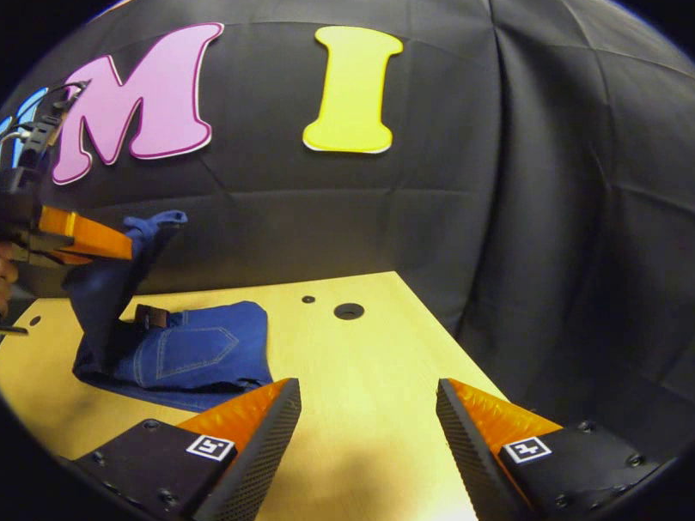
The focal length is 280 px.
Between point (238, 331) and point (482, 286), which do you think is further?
point (482, 286)

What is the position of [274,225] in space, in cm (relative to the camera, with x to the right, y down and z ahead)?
(-14.1, -7.7, 51.3)

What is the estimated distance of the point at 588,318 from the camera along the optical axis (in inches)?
15.19

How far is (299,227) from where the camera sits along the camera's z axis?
0.528 meters

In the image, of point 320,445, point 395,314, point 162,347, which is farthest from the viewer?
point 395,314

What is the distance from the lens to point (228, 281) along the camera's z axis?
1.830 feet

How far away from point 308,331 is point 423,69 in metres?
0.595

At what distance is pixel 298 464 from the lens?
0.714ft

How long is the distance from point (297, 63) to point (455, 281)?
64.6 cm

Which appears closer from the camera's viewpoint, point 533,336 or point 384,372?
point 384,372

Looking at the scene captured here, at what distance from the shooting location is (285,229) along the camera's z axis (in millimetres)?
524

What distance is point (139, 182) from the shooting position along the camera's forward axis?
37.7 centimetres

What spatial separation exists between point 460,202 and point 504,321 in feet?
1.087

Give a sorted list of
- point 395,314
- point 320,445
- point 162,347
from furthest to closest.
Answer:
point 395,314 → point 162,347 → point 320,445

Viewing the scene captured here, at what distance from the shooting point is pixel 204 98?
0.339m

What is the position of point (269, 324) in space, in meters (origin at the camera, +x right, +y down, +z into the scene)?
(-0.141, 0.130, 0.467)

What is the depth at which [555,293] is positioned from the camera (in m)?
0.453

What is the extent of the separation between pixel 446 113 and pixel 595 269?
463 mm

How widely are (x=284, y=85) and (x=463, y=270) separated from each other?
60.5 centimetres

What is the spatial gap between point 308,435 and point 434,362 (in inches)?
8.48

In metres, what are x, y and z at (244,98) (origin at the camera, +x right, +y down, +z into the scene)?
(-0.176, -0.304, 0.361)

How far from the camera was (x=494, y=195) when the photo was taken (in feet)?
1.820

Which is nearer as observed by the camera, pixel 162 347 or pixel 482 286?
pixel 162 347
